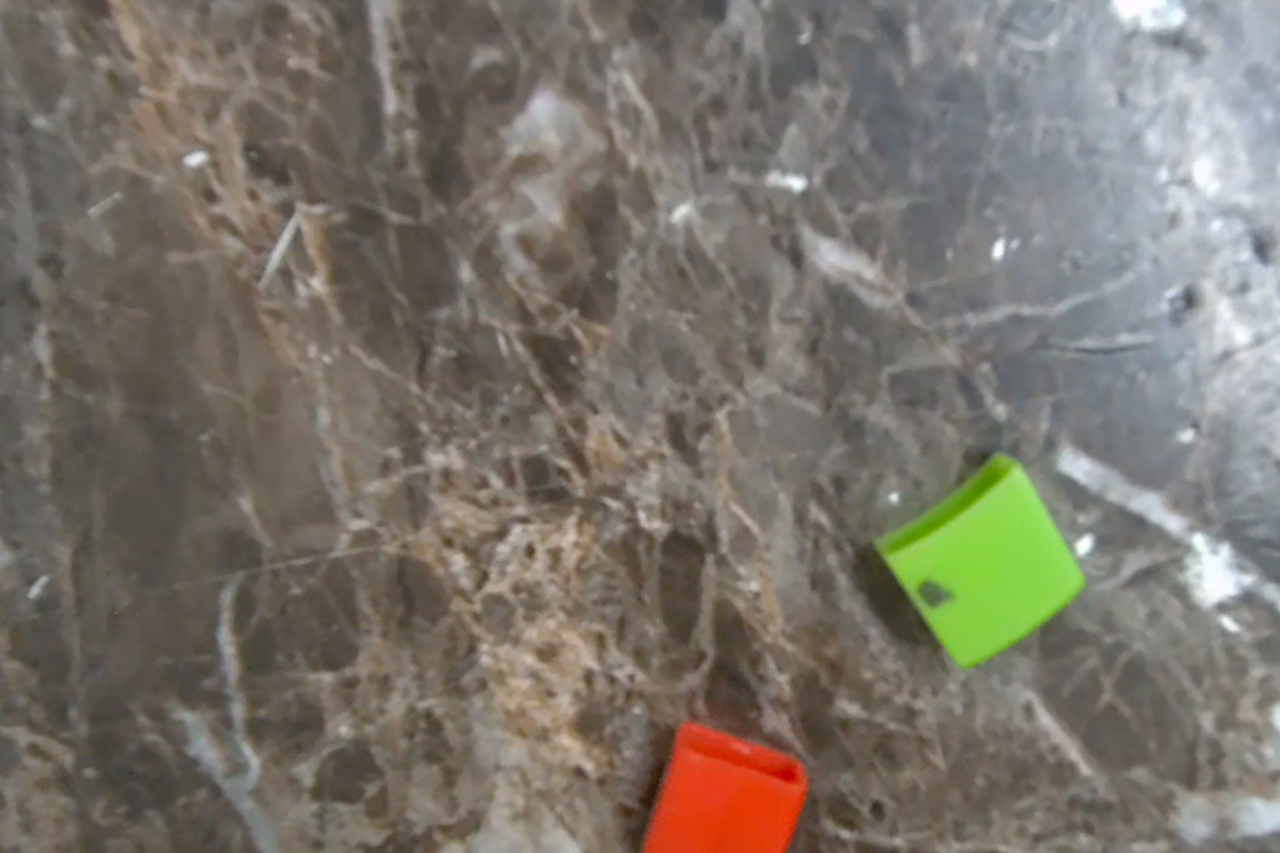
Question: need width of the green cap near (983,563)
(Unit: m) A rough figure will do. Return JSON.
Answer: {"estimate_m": 0.02}

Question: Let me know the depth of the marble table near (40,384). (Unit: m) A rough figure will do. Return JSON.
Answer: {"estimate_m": 0.10}

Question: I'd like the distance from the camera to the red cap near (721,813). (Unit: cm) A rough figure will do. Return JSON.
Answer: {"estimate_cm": 11}

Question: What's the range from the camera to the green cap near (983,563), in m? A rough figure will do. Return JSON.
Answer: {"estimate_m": 0.10}

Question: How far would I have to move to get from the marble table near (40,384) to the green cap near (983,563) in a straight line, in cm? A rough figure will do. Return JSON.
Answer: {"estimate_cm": 12}

